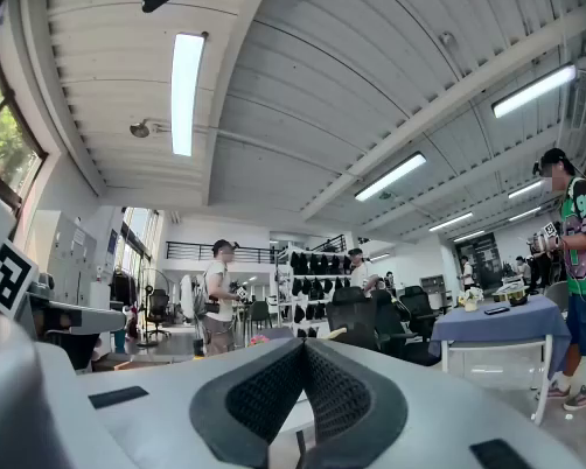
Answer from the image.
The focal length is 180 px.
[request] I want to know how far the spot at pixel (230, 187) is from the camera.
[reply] 285.1 cm
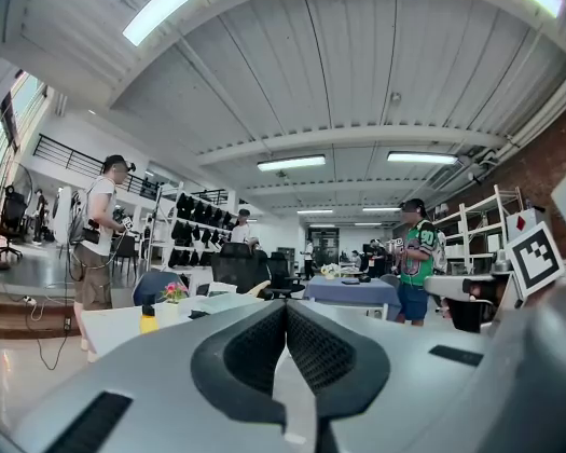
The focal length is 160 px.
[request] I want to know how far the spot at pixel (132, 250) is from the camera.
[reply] 251.2 cm
